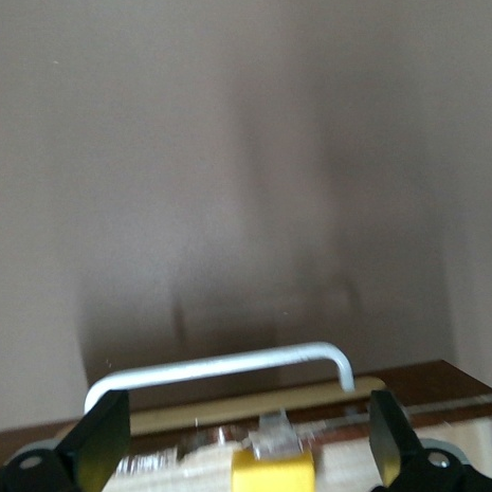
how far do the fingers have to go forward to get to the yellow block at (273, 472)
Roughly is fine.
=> 10cm
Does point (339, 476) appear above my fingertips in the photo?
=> No
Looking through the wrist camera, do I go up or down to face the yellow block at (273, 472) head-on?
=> Down
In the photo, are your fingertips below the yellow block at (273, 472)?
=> No
